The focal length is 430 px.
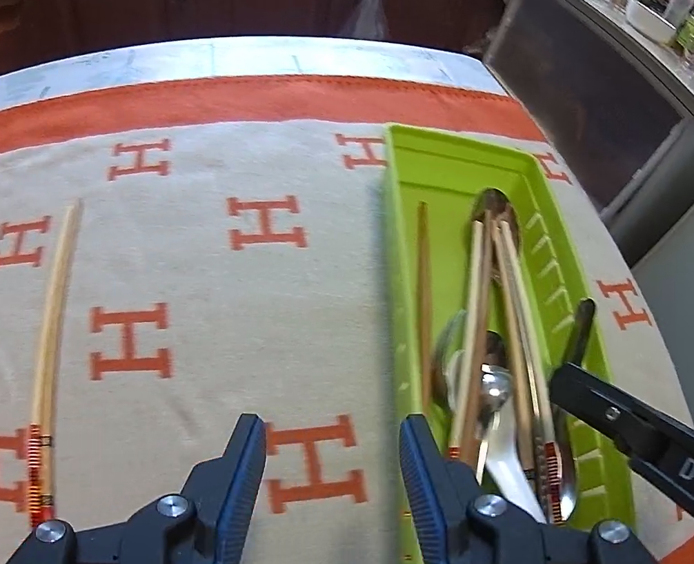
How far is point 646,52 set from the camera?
496 mm

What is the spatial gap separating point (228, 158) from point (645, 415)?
294 mm

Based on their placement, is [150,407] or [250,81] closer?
[150,407]

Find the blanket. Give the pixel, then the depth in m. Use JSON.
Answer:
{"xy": [207, 290], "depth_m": 0.230}

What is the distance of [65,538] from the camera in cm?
5.7

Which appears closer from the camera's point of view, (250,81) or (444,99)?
(250,81)

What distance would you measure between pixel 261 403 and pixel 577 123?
32.09 inches

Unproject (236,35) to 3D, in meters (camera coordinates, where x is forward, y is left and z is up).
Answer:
(0.835, 0.244, 0.567)

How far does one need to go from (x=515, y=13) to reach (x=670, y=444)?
1041 millimetres

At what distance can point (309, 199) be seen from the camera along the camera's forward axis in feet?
0.92

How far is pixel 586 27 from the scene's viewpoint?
0.63 metres

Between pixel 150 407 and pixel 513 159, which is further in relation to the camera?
pixel 513 159

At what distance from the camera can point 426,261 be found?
26.2 cm

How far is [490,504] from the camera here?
0.07 meters

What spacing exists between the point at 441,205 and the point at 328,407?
166 mm

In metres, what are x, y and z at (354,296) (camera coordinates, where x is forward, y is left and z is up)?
(0.245, -0.004, -0.008)

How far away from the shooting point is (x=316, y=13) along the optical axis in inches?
33.04

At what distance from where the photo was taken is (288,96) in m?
0.35
